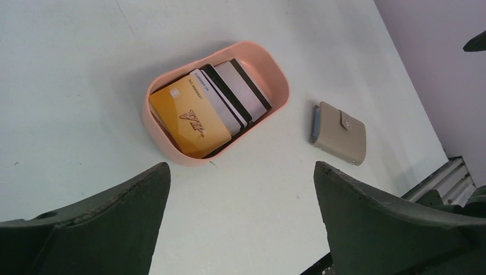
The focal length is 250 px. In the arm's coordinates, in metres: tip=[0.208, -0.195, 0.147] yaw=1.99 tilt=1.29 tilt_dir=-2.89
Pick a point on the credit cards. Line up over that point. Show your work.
Credit cards: pixel (209, 106)
Spot straight below the gripper: (177, 195)
Error right in the picture ≈ 0.017 m
Error up in the picture ≈ 0.094 m
Picture right, in the arm's axes = (cos(yaw), sin(yaw)) = (cos(1.99), sin(1.99)) = (-0.407, 0.913)
Picture up, in the arm's axes = (-sin(yaw), cos(yaw)) = (-0.913, -0.407)
Move = error right × picture right + error up × picture up = 0.017 × (-0.407, 0.913) + 0.094 × (-0.913, -0.407) = (-0.093, -0.023) m
Target = tip + move = (0.208, -0.195) + (-0.093, -0.023) = (0.115, -0.218) m
Length of the move = √((-0.093)² + (-0.023)²) = 0.096 m
Lined up before the move (within 0.02 m)? 0.096 ≥ 0.02, so no
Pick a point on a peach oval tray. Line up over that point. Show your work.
Peach oval tray: pixel (269, 69)
Spot straight below the gripper: (177, 195)
Error right in the picture ≈ 0.103 m
Error up in the picture ≈ 0.176 m
Picture right, in the arm's axes = (cos(yaw), sin(yaw)) = (cos(1.99), sin(1.99)) = (-0.407, 0.913)
Picture up, in the arm's axes = (-sin(yaw), cos(yaw)) = (-0.913, -0.407)
Move = error right × picture right + error up × picture up = 0.103 × (-0.407, 0.913) + 0.176 × (-0.913, -0.407) = (-0.203, 0.022) m
Target = tip + move = (0.208, -0.195) + (-0.203, 0.022) = (0.005, -0.173) m
Length of the move = √((-0.203)² + 0.022²) = 0.204 m
Lined up before the move (within 0.02 m)? 0.204 ≥ 0.02, so no
